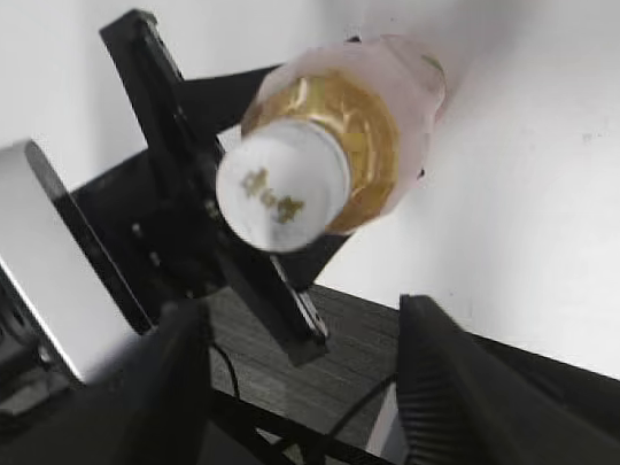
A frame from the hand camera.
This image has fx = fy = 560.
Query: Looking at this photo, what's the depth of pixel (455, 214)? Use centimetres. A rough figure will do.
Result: Around 34 centimetres.
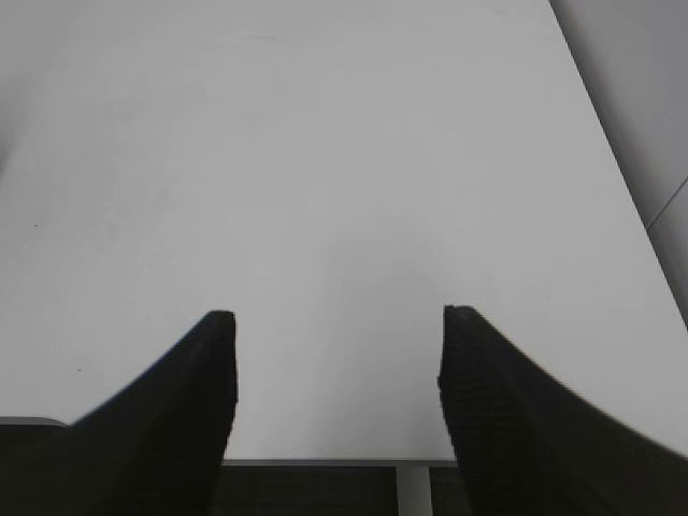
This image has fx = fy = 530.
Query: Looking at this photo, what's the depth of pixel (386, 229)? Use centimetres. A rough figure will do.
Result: Around 44 centimetres.
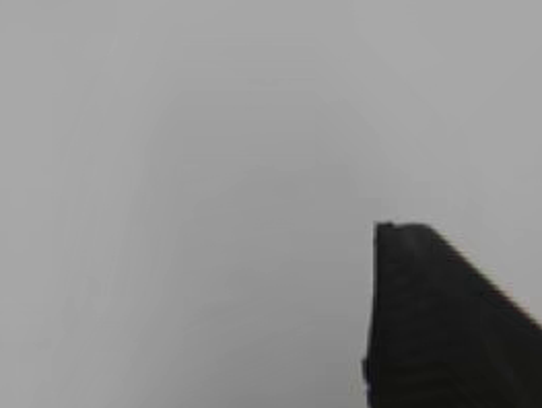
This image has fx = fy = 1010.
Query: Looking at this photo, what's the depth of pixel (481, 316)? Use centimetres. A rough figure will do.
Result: Around 10 centimetres.
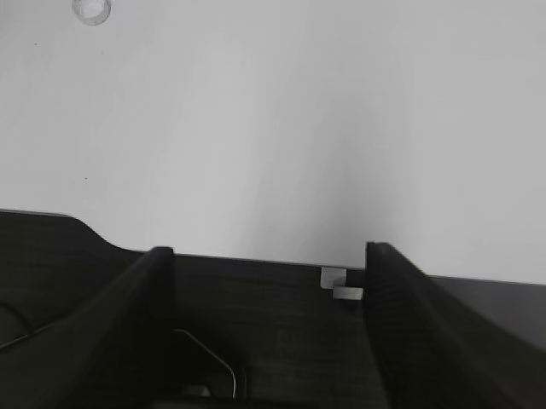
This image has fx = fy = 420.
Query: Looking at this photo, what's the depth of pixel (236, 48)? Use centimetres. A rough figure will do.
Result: Around 39 centimetres.
